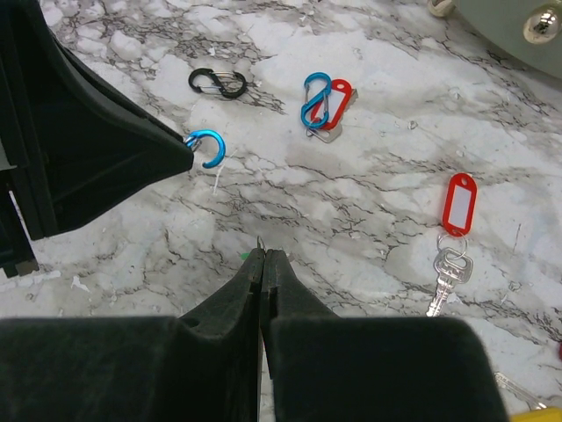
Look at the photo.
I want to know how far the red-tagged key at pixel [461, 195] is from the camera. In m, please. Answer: 0.250 m
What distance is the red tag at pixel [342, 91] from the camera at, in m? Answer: 0.281 m
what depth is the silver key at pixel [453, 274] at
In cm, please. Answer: 23.9 cm
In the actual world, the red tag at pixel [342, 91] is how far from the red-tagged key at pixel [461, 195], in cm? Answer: 12.2 cm
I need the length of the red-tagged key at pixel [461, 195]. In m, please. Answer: 0.048 m
